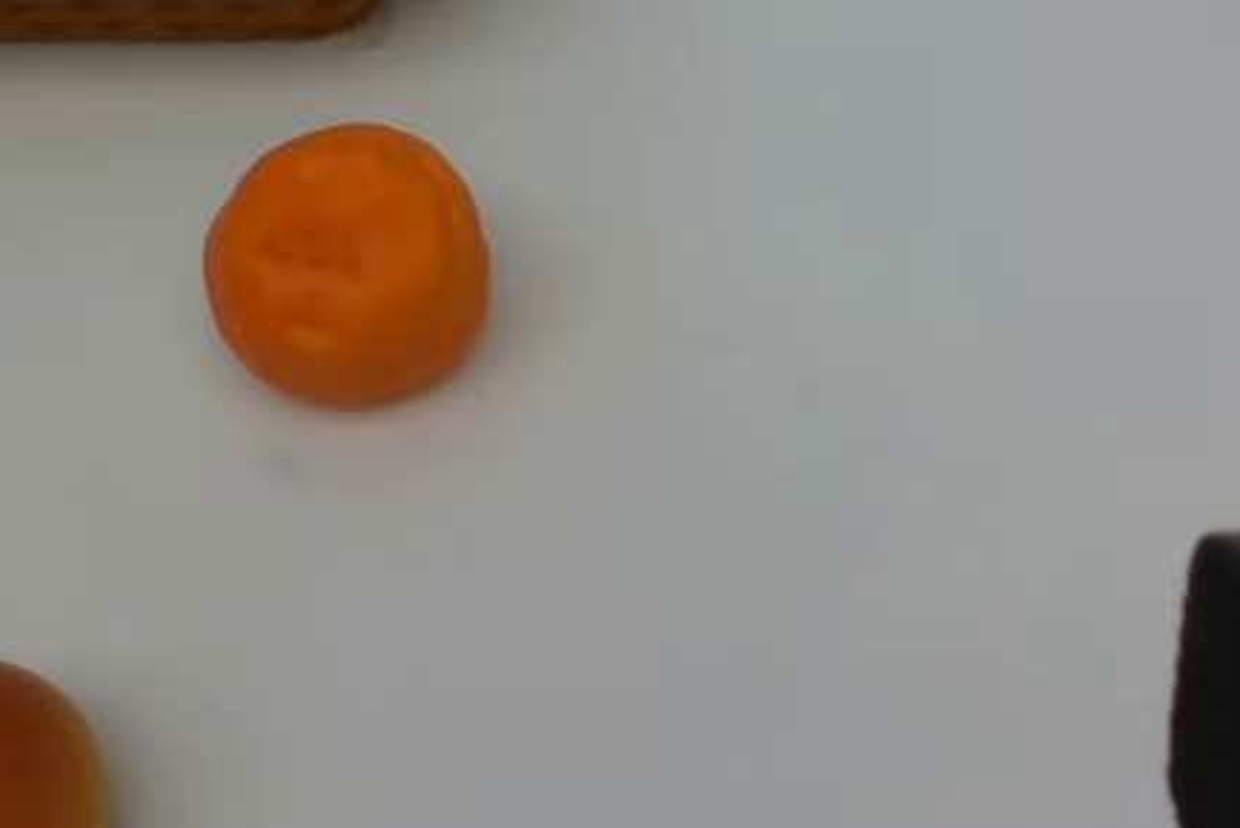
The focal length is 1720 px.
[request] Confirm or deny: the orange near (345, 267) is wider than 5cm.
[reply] Yes.
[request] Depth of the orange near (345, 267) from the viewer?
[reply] 41.8cm.
